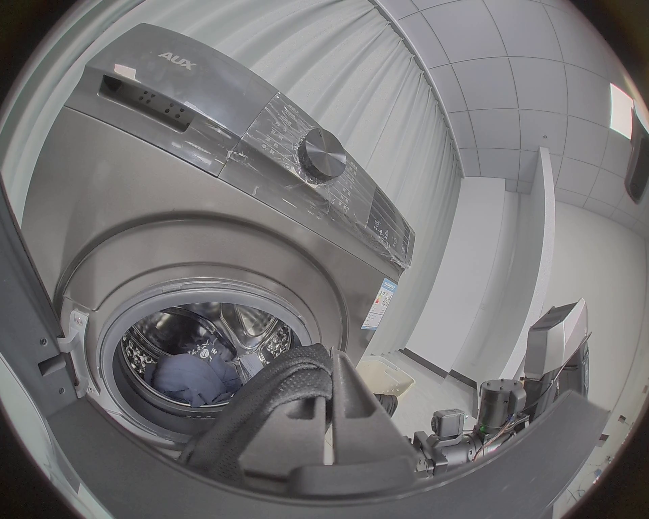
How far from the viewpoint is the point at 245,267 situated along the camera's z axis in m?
0.182

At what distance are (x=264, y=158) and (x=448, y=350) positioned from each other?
2.549 m

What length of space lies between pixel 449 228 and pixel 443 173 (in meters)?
0.830

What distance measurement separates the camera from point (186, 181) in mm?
118

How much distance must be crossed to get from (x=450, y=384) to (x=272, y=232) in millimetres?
2440

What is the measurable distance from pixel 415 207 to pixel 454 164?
157.7 cm

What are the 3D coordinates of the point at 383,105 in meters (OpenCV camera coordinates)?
(0.395, -1.019, 0.904)

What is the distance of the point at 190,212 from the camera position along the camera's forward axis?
0.129 m

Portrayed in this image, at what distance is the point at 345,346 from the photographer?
12.21 inches

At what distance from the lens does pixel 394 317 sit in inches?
63.11

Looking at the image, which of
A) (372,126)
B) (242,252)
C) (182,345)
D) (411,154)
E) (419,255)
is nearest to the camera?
(242,252)

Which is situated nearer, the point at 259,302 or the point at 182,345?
the point at 259,302

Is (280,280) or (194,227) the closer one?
(194,227)

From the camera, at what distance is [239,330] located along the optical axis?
48.8 centimetres

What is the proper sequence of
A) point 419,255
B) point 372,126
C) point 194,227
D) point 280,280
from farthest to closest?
point 419,255, point 372,126, point 280,280, point 194,227

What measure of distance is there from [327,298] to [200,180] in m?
0.215

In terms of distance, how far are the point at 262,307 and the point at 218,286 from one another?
0.184ft

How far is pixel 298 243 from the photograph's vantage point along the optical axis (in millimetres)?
199

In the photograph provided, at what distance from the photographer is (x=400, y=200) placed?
118.5cm

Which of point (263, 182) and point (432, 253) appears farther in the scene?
point (432, 253)

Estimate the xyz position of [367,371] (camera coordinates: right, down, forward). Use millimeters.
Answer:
(227, 598, 812)

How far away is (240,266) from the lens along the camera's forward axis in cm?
17.8

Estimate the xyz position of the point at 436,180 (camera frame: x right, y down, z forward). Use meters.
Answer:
(1.201, -0.832, 1.578)
